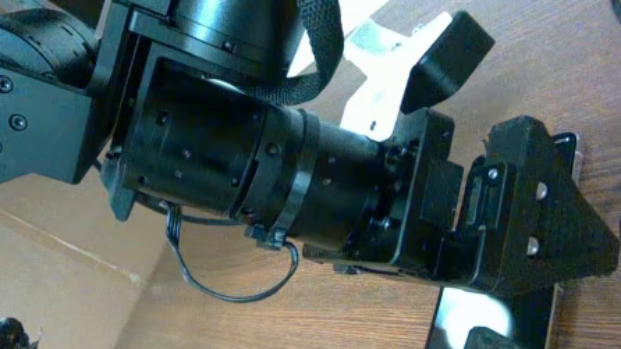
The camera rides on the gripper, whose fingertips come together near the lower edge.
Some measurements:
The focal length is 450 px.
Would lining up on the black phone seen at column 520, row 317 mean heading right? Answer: Yes
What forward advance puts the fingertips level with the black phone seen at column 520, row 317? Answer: Approximately 109 mm
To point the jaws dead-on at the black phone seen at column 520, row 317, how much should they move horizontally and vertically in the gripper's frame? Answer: Right 138 mm, down 88 mm
